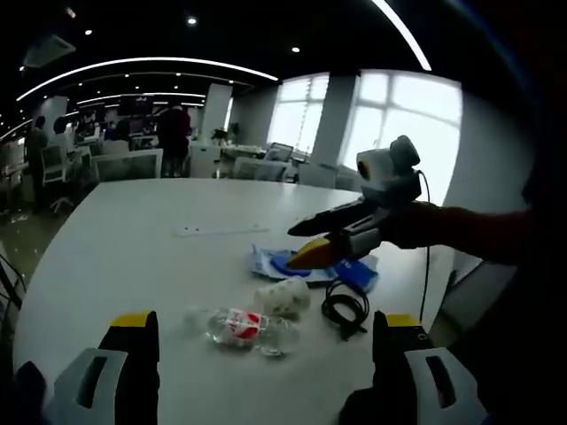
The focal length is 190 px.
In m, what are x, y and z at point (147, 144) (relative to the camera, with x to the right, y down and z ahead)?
(-2.148, -1.360, 2.455)

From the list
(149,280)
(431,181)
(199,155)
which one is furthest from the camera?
(199,155)

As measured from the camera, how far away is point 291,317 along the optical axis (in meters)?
0.328

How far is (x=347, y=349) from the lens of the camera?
27.1 centimetres

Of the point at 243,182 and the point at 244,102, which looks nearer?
the point at 243,182

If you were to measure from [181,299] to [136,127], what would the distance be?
3.440 metres

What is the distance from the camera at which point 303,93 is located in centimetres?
345.7

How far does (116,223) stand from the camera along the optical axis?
45.6 centimetres

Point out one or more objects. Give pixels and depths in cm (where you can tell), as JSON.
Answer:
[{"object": "coiled black cable", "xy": [345, 310]}, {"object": "paper cup", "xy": [283, 298], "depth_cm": 30.5}, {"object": "clear water bottle", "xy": [239, 329]}, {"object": "white power strip", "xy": [217, 230], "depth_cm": 54.7}, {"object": "white bench", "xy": [133, 239], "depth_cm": 41.9}, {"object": "blue-and-white plastic packet", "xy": [277, 264], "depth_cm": 43.2}]

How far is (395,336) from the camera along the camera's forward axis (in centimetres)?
6.6

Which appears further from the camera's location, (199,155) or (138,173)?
(199,155)

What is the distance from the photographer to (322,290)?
406mm

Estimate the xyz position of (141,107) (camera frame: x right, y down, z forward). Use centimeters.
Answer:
(-227.8, -201.4, 214.8)

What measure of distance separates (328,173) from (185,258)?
5.351 ft

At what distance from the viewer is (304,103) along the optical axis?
11.403 feet

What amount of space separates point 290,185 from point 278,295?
35.67 inches

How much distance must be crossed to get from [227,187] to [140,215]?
0.466m

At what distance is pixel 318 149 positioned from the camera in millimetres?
3266
